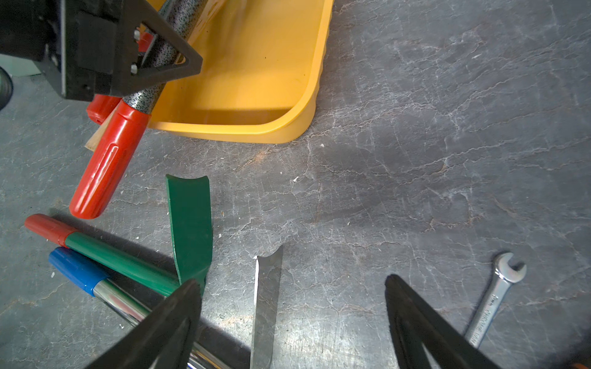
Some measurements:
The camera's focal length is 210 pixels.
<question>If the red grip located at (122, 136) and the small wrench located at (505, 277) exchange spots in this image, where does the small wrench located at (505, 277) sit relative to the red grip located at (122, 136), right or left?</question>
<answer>left</answer>
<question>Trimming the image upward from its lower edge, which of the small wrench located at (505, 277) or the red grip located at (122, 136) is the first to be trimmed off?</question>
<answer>the small wrench</answer>
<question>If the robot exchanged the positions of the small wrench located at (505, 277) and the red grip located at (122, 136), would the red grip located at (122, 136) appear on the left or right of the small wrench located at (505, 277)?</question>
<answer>right</answer>
